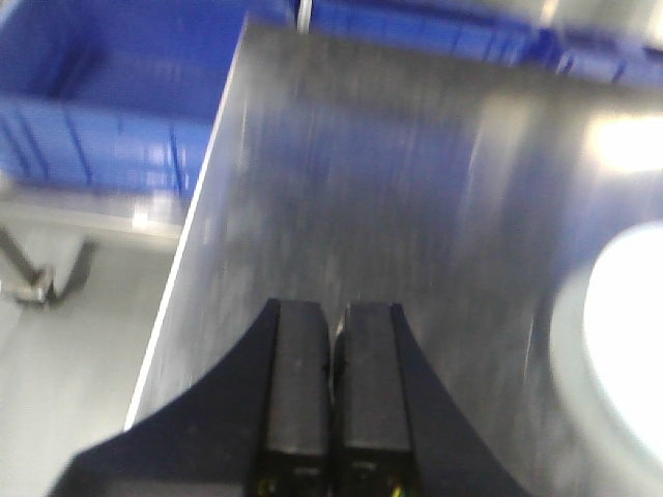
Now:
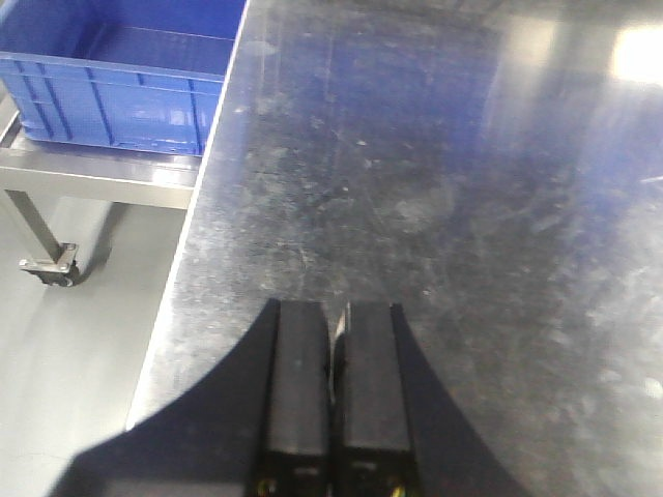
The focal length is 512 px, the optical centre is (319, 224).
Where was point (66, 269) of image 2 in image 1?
[43, 291]
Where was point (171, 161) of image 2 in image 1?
[150, 197]
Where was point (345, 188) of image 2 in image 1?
hidden
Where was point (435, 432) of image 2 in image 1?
on the gripper
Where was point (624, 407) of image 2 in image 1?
out of view
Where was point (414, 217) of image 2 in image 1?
hidden
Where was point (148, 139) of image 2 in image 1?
[127, 175]
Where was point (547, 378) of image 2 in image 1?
out of view
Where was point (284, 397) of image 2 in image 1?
on the gripper
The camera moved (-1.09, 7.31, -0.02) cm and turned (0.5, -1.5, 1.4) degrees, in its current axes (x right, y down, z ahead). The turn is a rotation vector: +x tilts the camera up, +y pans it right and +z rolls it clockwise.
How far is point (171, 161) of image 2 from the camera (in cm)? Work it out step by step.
Same point in image 1: (150, 197)
Lens distortion: small
Without the rotation = (150, 197) rotated by (-0.5, 1.5, -1.4) degrees = (164, 206)
Parallax in y = 206 - 161 = 45 px
Pixels from centre = 206 - 224 = -18 px
Depth = (focal length × move down - pixels from centre × move ahead) / parallax = (512 × 7.31 - (-18) × (-0.02)) / 45 = (3742.72 - 0.36) / 45 = 3742.36 / 45 = 83.2 cm
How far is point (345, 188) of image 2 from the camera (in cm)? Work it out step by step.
Same point in image 1: hidden, so can't triangulate
Depth ≈ 30.5 cm
